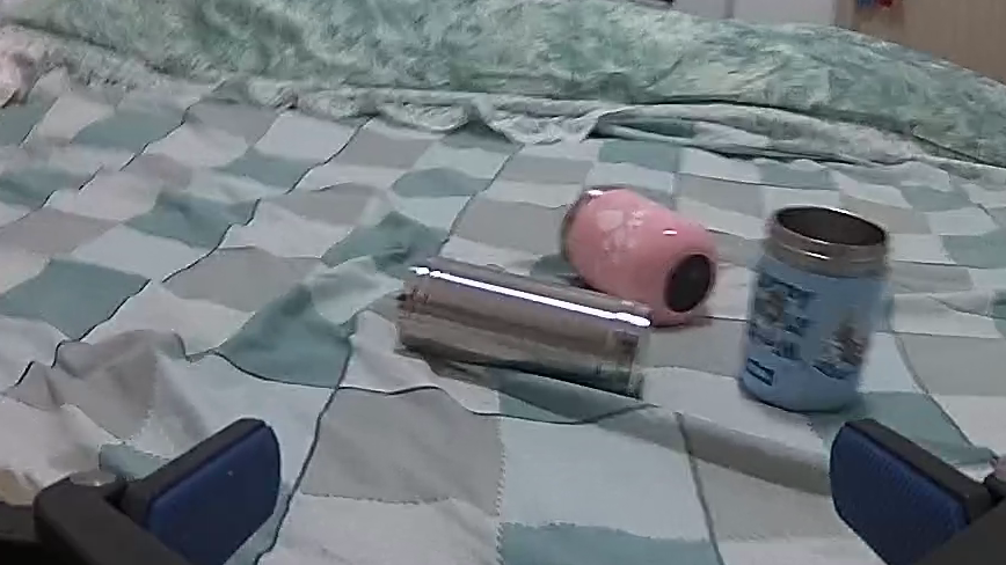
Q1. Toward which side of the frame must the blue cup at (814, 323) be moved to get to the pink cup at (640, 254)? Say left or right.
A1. left

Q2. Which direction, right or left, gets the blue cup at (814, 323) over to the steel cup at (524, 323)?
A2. left

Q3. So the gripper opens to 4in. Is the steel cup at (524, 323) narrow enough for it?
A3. yes

